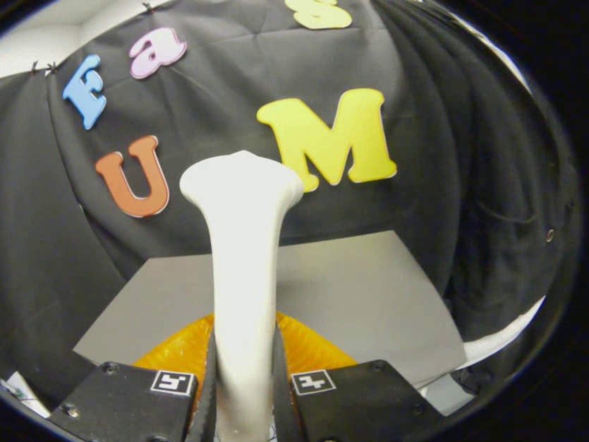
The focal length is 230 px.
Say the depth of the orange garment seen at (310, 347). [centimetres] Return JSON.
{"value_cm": 9.9}

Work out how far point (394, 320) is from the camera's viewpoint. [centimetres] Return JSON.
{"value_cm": 23.1}

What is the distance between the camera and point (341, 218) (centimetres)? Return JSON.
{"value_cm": 70.1}

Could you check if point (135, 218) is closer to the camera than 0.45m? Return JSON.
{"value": false}

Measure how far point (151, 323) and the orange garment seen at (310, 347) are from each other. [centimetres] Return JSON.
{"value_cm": 27.8}

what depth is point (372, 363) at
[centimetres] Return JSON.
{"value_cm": 7.3}

